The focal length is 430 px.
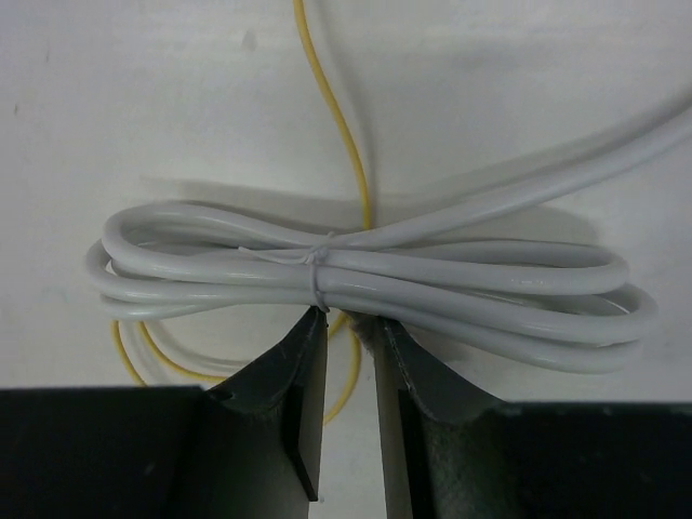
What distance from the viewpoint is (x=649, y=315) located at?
0.126 m

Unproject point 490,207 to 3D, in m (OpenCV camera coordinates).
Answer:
(0.042, -0.018, 0.132)

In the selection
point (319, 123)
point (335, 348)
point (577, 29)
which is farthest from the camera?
point (335, 348)

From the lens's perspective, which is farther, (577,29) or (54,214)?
(54,214)

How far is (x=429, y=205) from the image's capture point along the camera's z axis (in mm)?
146

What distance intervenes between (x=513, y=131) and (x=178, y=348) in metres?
0.165

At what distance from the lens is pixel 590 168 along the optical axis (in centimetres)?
12.6

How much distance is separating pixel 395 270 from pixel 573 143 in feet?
0.220

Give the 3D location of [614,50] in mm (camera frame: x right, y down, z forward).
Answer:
(73, -61, 118)

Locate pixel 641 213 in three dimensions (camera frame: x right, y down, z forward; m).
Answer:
(0.091, -0.017, 0.133)

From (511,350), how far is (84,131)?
6.81 inches

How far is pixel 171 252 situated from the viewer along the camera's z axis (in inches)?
6.39

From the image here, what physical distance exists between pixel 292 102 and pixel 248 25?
0.027 m

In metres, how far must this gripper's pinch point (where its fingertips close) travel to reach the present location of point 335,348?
0.032

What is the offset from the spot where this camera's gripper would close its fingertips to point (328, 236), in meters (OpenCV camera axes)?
(-0.008, -0.028, 0.000)

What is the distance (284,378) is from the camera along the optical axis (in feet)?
0.278

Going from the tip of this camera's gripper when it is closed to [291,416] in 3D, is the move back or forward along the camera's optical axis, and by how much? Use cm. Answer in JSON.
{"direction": "back", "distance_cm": 6.8}

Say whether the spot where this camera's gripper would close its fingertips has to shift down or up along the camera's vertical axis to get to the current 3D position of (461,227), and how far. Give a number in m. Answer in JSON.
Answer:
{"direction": "up", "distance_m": 0.030}

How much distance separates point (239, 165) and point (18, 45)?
92 mm

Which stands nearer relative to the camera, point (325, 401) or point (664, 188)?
point (664, 188)

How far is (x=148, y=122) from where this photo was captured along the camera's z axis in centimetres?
15.5

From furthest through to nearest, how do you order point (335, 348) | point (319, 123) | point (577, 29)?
point (335, 348) → point (319, 123) → point (577, 29)

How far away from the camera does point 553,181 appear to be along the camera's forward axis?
0.420 ft

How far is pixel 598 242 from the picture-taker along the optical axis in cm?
13.9

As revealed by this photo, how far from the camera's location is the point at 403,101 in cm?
13.4

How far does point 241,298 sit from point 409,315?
0.183 feet

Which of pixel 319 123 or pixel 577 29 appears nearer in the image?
pixel 577 29
